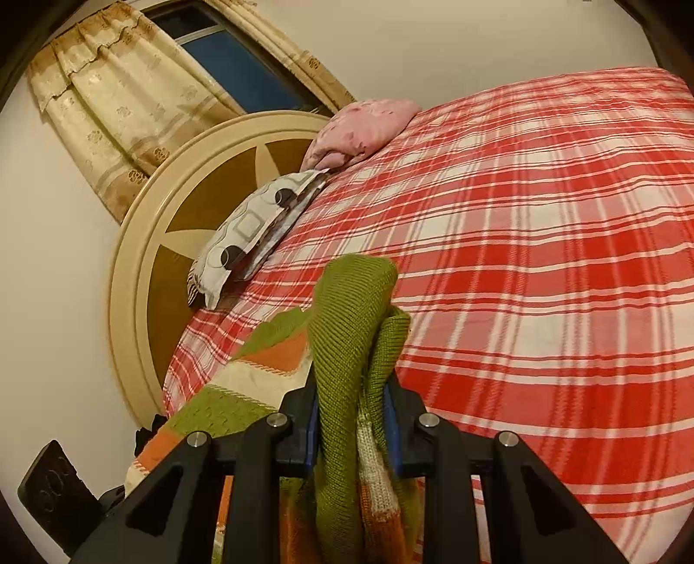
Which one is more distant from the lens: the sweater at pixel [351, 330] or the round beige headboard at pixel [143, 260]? the round beige headboard
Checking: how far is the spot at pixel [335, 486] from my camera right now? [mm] 78 mm
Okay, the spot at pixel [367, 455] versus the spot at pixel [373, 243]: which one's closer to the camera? the spot at pixel [367, 455]
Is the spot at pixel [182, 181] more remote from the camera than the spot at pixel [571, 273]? yes
